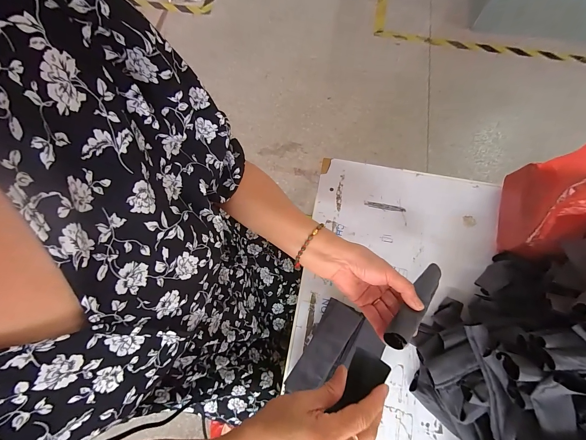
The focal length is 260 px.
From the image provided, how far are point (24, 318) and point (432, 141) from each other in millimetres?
1712

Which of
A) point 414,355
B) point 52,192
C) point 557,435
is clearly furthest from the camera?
point 414,355

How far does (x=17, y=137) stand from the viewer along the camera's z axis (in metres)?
0.156

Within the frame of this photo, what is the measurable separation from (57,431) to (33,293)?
0.122 meters

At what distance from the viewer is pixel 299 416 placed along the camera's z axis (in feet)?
0.815

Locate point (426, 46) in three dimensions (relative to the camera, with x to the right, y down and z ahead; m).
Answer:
(0.880, -1.138, 1.738)

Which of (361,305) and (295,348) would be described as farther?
(295,348)

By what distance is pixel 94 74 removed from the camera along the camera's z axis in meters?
0.187

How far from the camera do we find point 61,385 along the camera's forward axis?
0.646ft

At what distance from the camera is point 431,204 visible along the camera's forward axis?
0.527m

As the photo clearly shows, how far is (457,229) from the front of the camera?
20.29 inches

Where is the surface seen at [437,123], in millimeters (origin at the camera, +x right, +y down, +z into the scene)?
(841, -559, 1542)

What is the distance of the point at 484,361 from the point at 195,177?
1.457 feet

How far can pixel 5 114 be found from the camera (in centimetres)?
15.2

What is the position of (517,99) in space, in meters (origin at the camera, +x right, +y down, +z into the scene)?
(1.280, -0.683, 1.506)

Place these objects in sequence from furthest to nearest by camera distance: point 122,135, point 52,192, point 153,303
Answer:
point 153,303, point 122,135, point 52,192

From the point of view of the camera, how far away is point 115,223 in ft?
0.694

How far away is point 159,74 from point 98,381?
0.258 m

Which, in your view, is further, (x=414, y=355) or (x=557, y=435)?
(x=414, y=355)

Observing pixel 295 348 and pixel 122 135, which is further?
pixel 295 348

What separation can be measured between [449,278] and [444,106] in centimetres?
150.8

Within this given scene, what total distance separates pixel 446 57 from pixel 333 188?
1.782 metres

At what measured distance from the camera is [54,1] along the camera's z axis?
0.166 m
